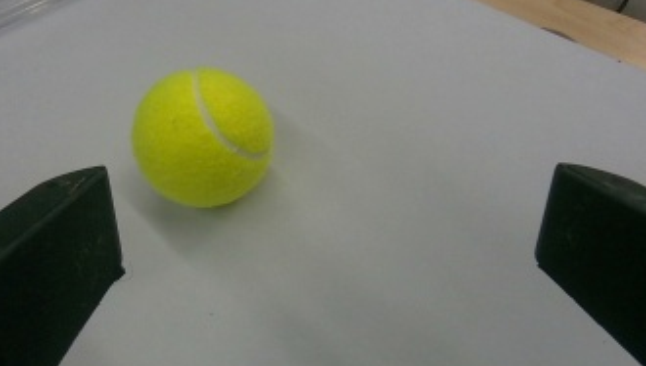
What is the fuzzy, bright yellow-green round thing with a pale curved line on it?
A tennis ball
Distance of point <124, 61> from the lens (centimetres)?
29.1 centimetres.
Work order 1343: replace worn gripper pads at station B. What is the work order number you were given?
1343
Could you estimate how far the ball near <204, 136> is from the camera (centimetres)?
17.6 centimetres.
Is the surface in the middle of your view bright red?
No, that surface is a pale grey or white.
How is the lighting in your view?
The lighting is soft and a little dim, with only faint shadows.
